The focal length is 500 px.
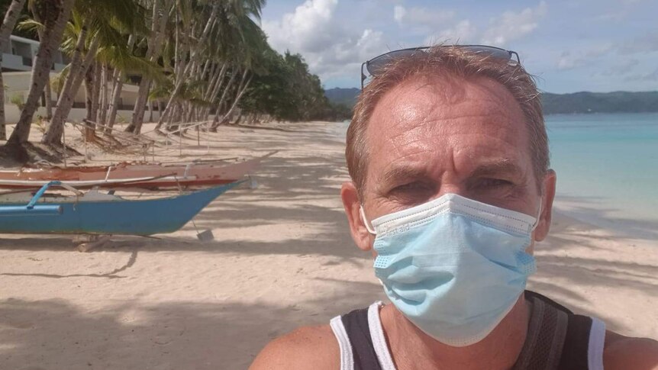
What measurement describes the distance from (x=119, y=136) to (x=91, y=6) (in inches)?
158

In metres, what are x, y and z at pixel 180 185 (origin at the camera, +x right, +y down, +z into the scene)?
(-2.65, 0.01, 8.94)

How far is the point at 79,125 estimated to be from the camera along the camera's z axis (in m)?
12.9

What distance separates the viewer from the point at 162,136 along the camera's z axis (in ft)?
83.1

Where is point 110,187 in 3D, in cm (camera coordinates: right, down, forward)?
(-337, 4, 772)

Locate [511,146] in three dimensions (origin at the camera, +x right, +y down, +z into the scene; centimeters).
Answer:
(44, -9, 120)

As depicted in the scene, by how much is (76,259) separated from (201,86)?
99.5 feet

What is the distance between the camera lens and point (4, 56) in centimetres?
3225

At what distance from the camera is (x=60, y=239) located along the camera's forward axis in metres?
6.22

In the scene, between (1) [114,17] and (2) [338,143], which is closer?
(1) [114,17]

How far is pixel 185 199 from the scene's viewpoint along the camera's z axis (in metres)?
6.23

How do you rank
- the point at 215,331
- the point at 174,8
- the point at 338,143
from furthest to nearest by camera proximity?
the point at 338,143
the point at 174,8
the point at 215,331

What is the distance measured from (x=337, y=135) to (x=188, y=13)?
107ft

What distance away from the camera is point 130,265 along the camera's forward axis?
534 centimetres

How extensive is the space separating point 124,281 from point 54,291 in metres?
0.59

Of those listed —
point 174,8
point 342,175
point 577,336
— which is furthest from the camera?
point 174,8

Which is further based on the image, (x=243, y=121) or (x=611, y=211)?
(x=243, y=121)

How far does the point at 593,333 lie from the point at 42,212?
5.80 meters

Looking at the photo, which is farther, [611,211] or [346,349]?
[611,211]

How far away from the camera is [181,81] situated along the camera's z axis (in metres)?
23.8

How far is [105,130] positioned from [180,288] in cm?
1185

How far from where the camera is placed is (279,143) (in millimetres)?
31234

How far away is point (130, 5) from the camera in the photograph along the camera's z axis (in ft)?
38.3
